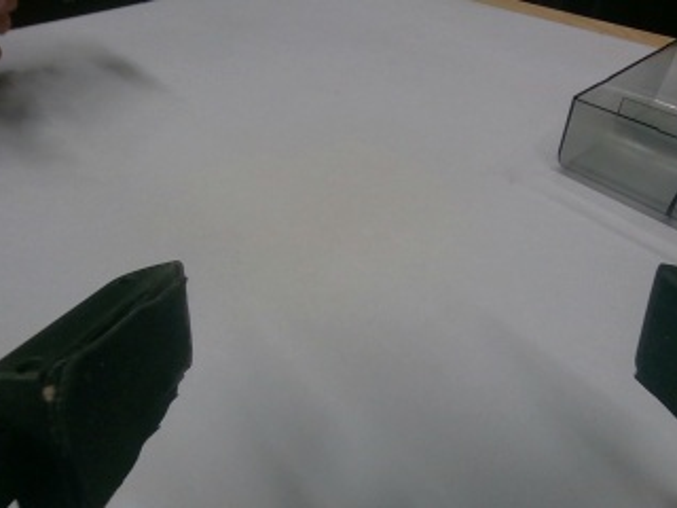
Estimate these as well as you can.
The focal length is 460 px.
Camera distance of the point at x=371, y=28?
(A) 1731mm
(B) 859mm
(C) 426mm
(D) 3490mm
C
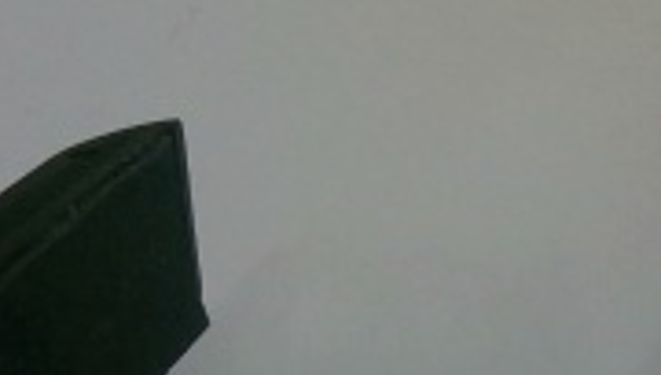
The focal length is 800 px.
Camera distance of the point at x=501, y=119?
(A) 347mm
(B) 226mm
B
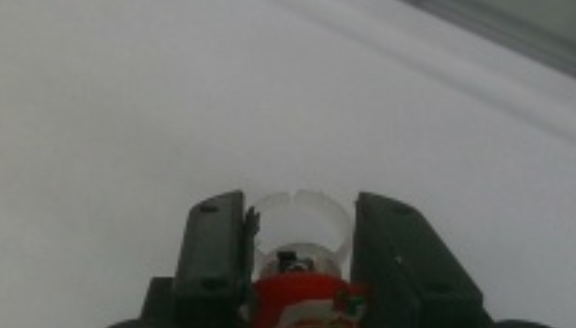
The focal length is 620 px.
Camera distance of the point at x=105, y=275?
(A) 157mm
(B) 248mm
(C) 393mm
A
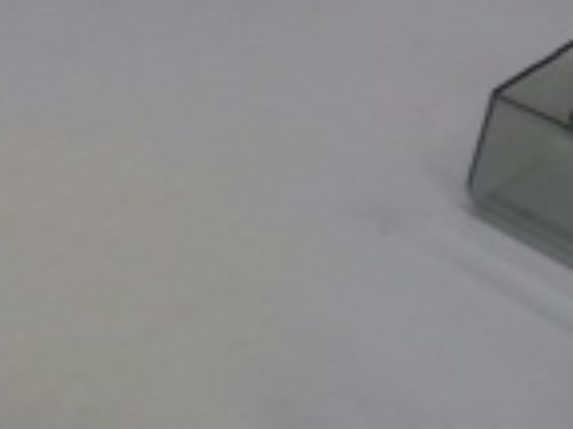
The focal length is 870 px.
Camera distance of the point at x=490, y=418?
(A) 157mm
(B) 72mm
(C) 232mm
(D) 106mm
C
